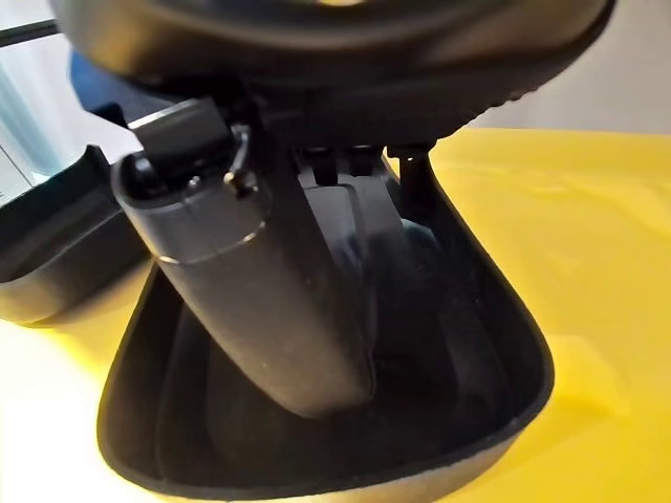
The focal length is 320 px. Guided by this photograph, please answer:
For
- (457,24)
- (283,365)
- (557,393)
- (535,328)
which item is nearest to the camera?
(457,24)

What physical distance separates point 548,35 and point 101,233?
0.226m

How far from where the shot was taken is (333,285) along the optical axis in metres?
0.073

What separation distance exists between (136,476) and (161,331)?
6.9cm

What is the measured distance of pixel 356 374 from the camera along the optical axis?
0.083 meters

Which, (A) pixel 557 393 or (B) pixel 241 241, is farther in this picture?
(A) pixel 557 393

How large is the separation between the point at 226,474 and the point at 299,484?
51 mm

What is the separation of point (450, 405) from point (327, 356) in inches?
3.46

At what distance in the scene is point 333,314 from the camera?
7.2 cm

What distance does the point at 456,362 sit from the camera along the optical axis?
0.143 meters

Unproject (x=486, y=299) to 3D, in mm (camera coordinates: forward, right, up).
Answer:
(140, 67, -16)

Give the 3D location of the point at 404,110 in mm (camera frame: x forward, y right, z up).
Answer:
(55, 12, 27)

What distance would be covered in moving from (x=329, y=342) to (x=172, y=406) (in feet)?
0.328

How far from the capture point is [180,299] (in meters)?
0.158

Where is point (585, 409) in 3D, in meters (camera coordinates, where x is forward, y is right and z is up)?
(0.137, 0.109, -0.064)

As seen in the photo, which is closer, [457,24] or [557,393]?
[457,24]

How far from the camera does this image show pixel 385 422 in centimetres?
11.4

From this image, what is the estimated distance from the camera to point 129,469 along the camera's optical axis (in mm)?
95

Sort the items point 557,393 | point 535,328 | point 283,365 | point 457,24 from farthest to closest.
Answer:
1. point 557,393
2. point 535,328
3. point 283,365
4. point 457,24

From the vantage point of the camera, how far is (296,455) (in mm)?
118

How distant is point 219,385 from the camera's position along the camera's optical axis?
0.465ft
